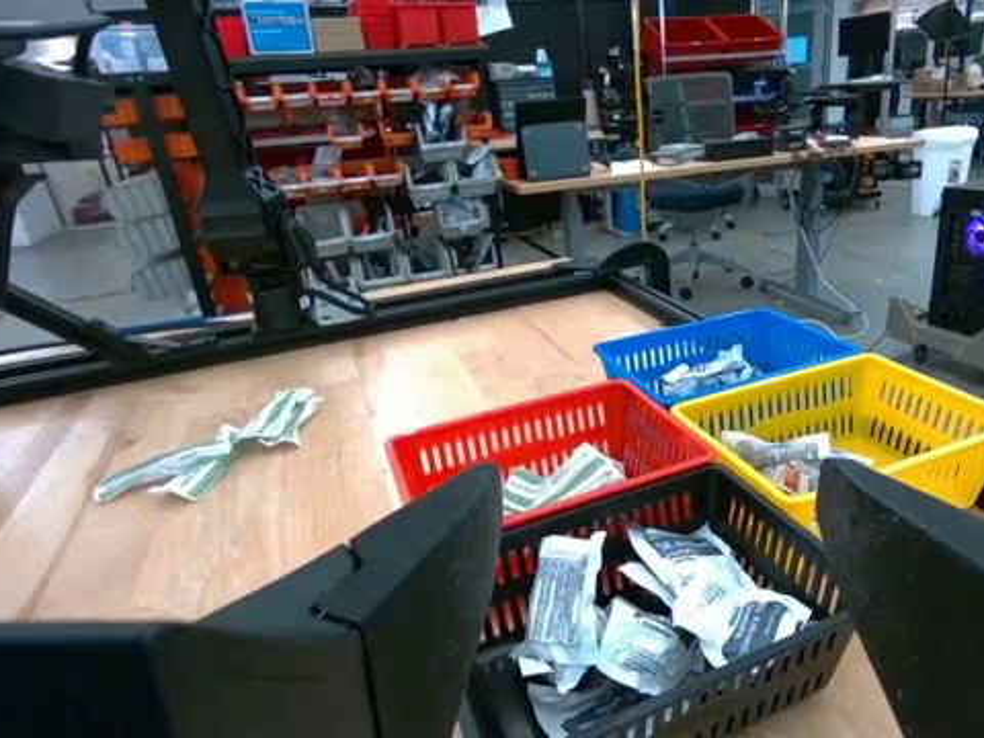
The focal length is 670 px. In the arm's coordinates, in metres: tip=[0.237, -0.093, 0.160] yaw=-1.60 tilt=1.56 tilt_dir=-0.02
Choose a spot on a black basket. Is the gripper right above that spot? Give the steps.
Black basket: at (724, 698)
Spot straight below the gripper: below the image
Gap right in the image ~ 0.026 m
Gap up in the image ~ 0.084 m
Image right, in the arm's axes = (cos(yaw), sin(yaw)) = (cos(-1.60), sin(-1.60)) = (-0.029, -1.000)
Image up, in the arm's axes = (-sin(yaw), cos(yaw)) = (1.000, -0.029)
Move = gap right * image right + gap up * image up = 0.026 * (-0.029, -1.000) + 0.084 * (1.000, -0.029) = (0.083, -0.028) m
Goal = tip + move = (0.237, -0.093) + (0.083, -0.028) = (0.320, -0.121) m
Distance to move = sqrt(0.083**2 + (-0.028)**2) = 0.088 m
Lined up (within 0.02 m)? 0.088 >= 0.02, so no
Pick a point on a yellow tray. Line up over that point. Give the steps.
Yellow tray: at (929, 431)
Spot straight below the gripper: below the image
Gap right in the image ~ 0.176 m
Gap up in the image ~ 0.255 m
Image right, in the arm's axes = (cos(yaw), sin(yaw)) = (cos(-1.60), sin(-1.60)) = (-0.029, -1.000)
Image up, in the arm's axes = (-sin(yaw), cos(yaw)) = (1.000, -0.029)
Move = gap right * image right + gap up * image up = 0.176 * (-0.029, -1.000) + 0.255 * (1.000, -0.029) = (0.250, -0.183) m
Goal = tip + move = (0.237, -0.093) + (0.250, -0.183) = (0.487, -0.276) m
Distance to move = sqrt(0.250**2 + (-0.183)**2) = 0.310 m
Lined up before the move (within 0.02 m)? 0.310 >= 0.02, so no
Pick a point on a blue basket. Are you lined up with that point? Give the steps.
Blue basket: at (784, 347)
Spot straight below the gripper: below the image
Gap right in the image ~ 0.123 m
Gap up in the image ~ 0.382 m
Image right, in the arm's axes = (cos(yaw), sin(yaw)) = (cos(-1.60), sin(-1.60)) = (-0.029, -1.000)
Image up, in the arm's axes = (-sin(yaw), cos(yaw)) = (1.000, -0.029)
Move = gap right * image right + gap up * image up = 0.123 * (-0.029, -1.000) + 0.382 * (1.000, -0.029) = (0.378, -0.134) m
Goal = tip + move = (0.237, -0.093) + (0.378, -0.134) = (0.615, -0.227) m
Distance to move = sqrt(0.378**2 + (-0.134)**2) = 0.401 m
Lined up (within 0.02 m)? 0.401 >= 0.02, so no
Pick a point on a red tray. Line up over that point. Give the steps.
Red tray: at (529, 433)
Spot straight below the gripper: below the image
Gap right in the image ~ -0.060 m
Gap up in the image ~ 0.269 m
Image right, in the arm's axes = (cos(yaw), sin(yaw)) = (cos(-1.60), sin(-1.60)) = (-0.029, -1.000)
Image up, in the arm's axes = (-sin(yaw), cos(yaw)) = (1.000, -0.029)
Move = gap right * image right + gap up * image up = -0.060 * (-0.029, -1.000) + 0.269 * (1.000, -0.029) = (0.271, 0.052) m
Goal = tip + move = (0.237, -0.093) + (0.271, 0.052) = (0.508, -0.041) m
Distance to move = sqrt(0.271**2 + 0.052**2) = 0.276 m
Lined up before the move (within 0.02 m)? 0.276 >= 0.02, so no
